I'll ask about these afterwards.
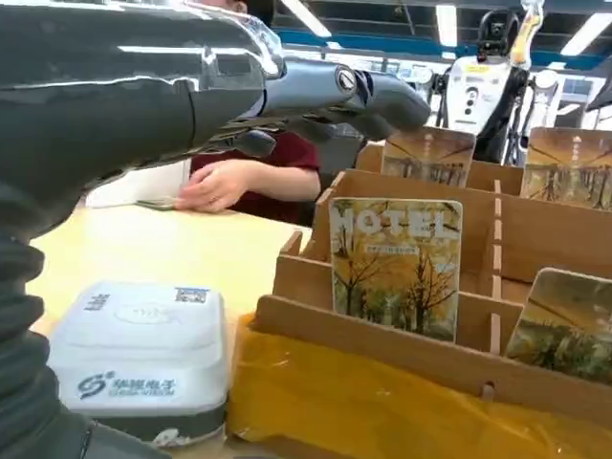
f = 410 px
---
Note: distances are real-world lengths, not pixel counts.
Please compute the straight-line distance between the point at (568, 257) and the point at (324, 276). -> about 151 mm
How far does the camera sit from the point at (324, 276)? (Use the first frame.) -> about 187 mm
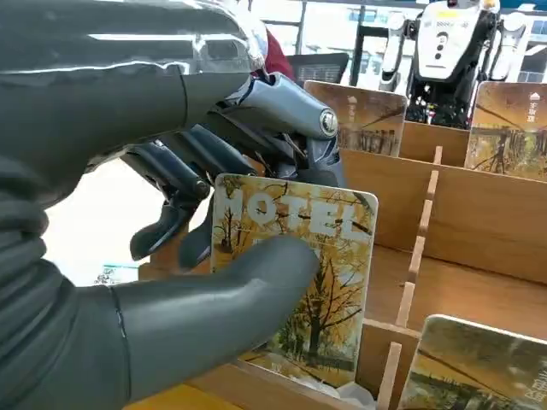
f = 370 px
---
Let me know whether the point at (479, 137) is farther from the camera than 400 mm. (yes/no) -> no
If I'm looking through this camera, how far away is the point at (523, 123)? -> about 181 mm
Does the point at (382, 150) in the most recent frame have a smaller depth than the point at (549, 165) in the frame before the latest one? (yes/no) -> yes
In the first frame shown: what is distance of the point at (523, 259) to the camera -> about 239 mm
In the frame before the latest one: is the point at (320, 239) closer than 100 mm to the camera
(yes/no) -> no
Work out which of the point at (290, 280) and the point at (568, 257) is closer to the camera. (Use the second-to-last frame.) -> the point at (290, 280)
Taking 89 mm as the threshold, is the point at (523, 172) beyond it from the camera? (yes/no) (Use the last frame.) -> yes
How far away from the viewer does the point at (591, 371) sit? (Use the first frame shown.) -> about 137 mm
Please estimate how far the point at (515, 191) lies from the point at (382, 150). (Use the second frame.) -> about 71 mm
